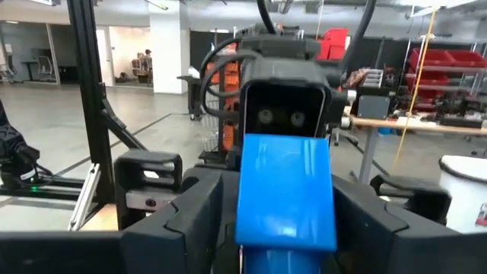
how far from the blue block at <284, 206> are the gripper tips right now Roughly 28 mm
